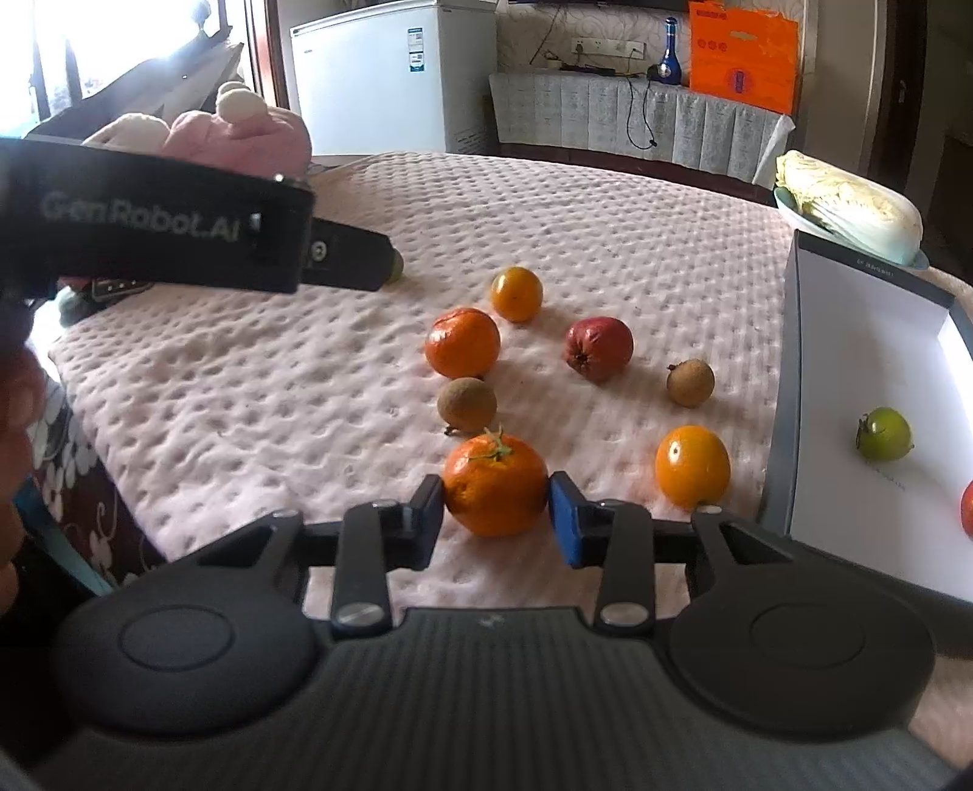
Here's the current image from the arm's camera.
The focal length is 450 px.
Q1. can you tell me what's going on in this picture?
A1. a gripper is closed around an orange citrus fruit on a table with a pale quilted cover, with other small fruits scattered around and an open box off to the right.

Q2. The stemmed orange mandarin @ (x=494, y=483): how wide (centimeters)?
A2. 3.5

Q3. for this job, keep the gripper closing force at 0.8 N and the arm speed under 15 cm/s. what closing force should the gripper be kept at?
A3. it should be kept at 0.8 N.

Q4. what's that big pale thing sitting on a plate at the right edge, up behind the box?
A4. a napa cabbage

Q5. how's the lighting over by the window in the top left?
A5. it's really bright there and looks blown out.

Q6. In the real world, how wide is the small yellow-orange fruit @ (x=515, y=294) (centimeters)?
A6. 3.3

